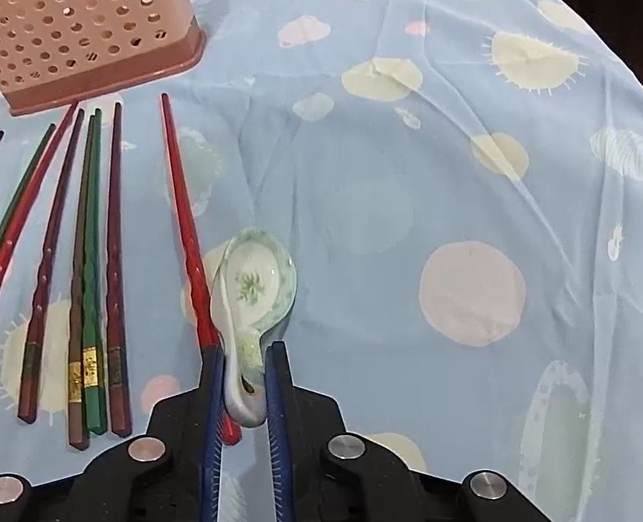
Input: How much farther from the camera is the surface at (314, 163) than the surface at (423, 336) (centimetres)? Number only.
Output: 5.8
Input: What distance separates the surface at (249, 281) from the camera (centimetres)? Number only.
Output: 13.8
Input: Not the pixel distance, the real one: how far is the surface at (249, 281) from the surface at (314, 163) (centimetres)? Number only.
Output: 11.8
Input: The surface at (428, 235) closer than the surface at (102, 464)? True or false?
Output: False
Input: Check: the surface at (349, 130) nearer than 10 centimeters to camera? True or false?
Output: False
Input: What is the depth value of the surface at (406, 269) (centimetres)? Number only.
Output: 19.8
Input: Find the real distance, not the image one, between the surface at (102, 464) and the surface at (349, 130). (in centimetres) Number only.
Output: 21.8
